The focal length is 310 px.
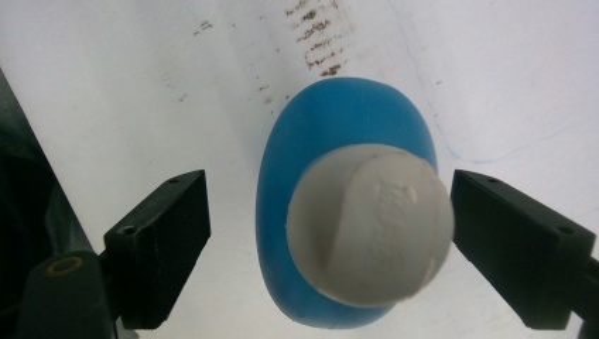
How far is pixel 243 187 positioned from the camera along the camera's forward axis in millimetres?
248

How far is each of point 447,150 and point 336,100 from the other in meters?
0.191

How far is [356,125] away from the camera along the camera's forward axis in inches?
3.12

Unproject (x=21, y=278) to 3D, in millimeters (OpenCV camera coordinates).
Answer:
(-290, 115, 319)

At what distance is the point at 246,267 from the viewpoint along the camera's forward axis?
255 mm

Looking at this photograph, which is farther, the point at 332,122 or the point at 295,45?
the point at 295,45

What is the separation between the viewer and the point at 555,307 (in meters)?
0.067

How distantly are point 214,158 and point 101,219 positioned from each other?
10.8cm

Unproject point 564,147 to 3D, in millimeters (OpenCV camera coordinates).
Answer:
(210, -17, 240)

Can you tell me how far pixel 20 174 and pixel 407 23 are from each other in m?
0.409

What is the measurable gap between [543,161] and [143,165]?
32.0 centimetres

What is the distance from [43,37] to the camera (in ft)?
0.782

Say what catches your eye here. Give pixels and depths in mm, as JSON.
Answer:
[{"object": "white cap", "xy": [370, 226], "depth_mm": 52}]

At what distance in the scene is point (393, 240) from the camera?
5.2cm

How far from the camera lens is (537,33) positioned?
232 millimetres

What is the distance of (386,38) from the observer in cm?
23.4

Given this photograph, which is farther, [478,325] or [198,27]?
[478,325]
